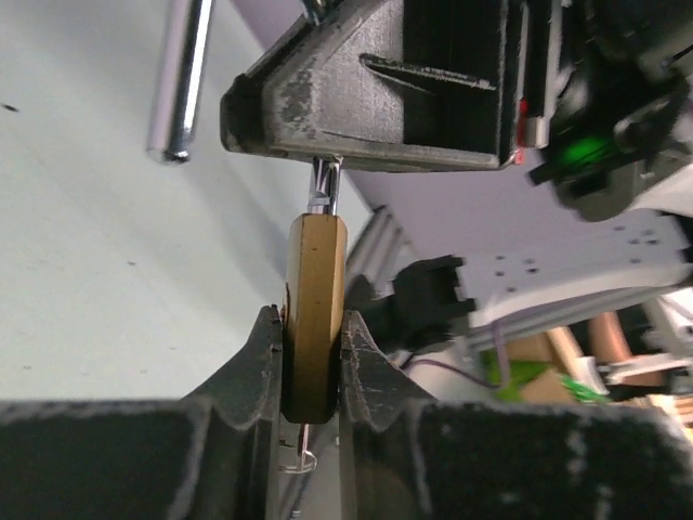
What's the camera depth reading for the point at 600,139 in m? Return JSON.
=> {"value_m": 0.242}
What's the depth of the point at 666,203 in this frame in m? Return JSON.
=> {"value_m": 0.325}
distance from camera to the point at 14,483 in m? Return JSON.
=> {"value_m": 0.030}
Check: the point at 63,249 nearer than 0.6 meters to camera? Return JSON.
=> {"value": true}
In terms of distance from the camera, does the point at 559,133 exceed the point at 92,289? Return JSON.
=> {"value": false}
How far into the scene is the point at 26,134, counting from the camera in m? Return JSON.
=> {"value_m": 0.317}
Please determine how far apart the point at 14,483 and the point at 92,289 are. (in m) Return JSON.
=> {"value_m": 0.323}
